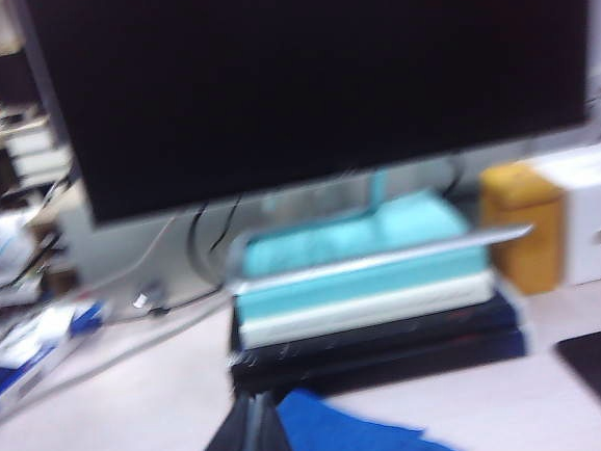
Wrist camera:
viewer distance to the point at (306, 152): 0.486 m.
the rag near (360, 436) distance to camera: 0.402 m.
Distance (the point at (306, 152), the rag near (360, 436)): 0.270 m.
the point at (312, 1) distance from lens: 0.434 m.
